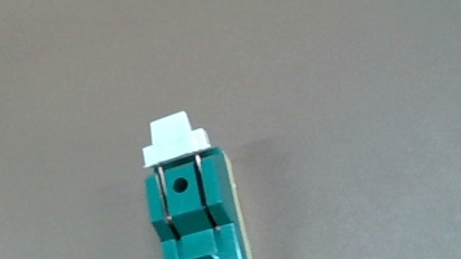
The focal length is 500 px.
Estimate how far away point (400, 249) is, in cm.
26.6
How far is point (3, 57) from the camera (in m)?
0.434
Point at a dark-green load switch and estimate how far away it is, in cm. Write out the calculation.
Location: (191, 188)
Endpoints: (163, 253), (244, 235)
Size in pixels = √((244 − 163)² + (253 − 235)²) = 83 px
Physical size ≈ 4.5 cm
Depth = focal length × physical size ÷ size in pixels = 500 × 4.5 ÷ 83 = 27.1 cm
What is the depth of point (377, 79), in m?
0.310
